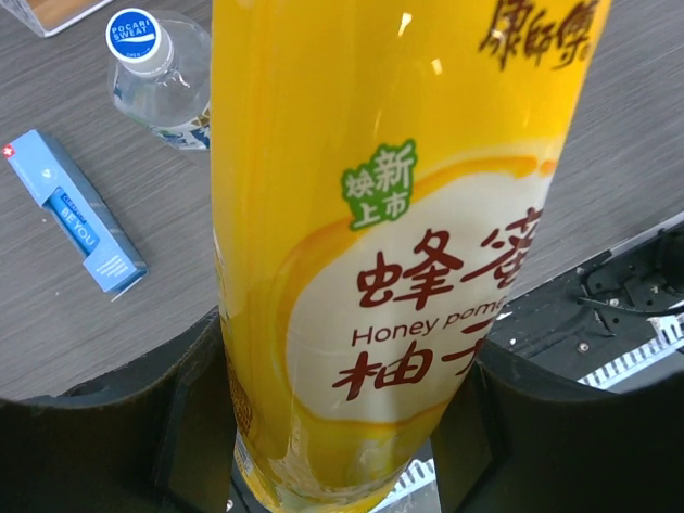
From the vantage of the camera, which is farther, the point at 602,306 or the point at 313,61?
the point at 602,306

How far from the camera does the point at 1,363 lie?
416 mm

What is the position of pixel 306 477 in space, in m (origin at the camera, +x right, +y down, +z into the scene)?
(-0.008, 0.051, 0.098)

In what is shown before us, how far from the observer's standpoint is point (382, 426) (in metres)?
0.088

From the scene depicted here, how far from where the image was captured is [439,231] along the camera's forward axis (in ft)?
0.206

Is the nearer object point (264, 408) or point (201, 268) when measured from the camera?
point (264, 408)

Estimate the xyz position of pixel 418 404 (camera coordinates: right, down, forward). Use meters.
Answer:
(0.016, 0.031, 0.088)

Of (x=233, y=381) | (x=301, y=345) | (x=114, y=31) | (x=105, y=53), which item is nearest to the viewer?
(x=301, y=345)

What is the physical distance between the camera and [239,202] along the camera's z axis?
6.6 cm

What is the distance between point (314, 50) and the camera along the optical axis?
51mm

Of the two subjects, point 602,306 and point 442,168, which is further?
point 602,306

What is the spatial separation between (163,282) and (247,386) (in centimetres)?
36.8

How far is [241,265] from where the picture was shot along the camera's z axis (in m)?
0.071

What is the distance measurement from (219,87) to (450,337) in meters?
0.057

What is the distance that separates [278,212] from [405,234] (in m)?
0.019

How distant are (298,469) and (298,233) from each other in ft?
0.204

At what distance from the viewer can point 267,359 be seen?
7.9 cm

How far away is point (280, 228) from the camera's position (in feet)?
0.206

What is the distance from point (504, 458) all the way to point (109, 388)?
70mm

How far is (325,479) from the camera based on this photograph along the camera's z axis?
0.097 meters

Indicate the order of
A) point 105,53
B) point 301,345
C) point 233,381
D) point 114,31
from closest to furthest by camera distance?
point 301,345 < point 233,381 < point 114,31 < point 105,53

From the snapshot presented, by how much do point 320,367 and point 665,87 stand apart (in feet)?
1.760

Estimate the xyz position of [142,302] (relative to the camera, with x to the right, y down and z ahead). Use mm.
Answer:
(-198, 45, 421)
